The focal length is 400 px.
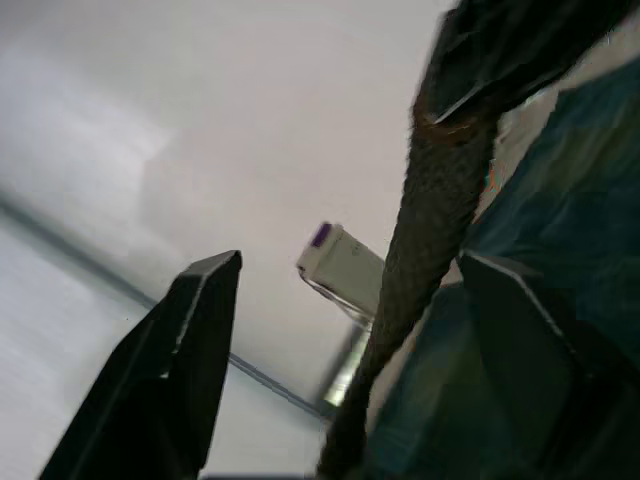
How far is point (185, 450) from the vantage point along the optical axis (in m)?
0.07

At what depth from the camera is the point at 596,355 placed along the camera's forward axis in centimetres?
6.1

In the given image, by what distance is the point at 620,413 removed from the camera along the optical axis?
5.8 cm

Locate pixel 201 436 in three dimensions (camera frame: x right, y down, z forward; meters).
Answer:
(-0.021, 0.034, 0.068)

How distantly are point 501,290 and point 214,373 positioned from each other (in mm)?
61

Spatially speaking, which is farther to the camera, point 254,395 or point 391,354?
point 254,395

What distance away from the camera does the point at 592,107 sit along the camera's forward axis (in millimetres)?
410

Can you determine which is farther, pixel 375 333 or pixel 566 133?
pixel 566 133

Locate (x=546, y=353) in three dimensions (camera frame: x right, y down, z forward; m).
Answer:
(0.039, 0.019, 0.067)

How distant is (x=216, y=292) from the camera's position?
81mm

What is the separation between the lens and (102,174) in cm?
81.0

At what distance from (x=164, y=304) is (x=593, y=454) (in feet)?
0.24

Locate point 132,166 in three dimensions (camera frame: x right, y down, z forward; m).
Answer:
(-0.393, -0.155, 0.819)

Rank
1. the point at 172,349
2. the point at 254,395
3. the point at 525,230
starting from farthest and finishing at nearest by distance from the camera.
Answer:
the point at 254,395, the point at 525,230, the point at 172,349

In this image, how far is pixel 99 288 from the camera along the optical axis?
0.78 meters

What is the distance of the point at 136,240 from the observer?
0.80 meters

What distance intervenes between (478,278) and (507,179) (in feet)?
1.60

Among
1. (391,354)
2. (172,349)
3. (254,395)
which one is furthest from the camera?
(254,395)

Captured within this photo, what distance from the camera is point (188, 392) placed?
64 millimetres

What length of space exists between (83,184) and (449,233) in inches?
34.40

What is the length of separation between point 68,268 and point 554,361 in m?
0.89

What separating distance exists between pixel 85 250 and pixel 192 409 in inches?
33.33

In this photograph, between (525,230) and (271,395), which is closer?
(525,230)
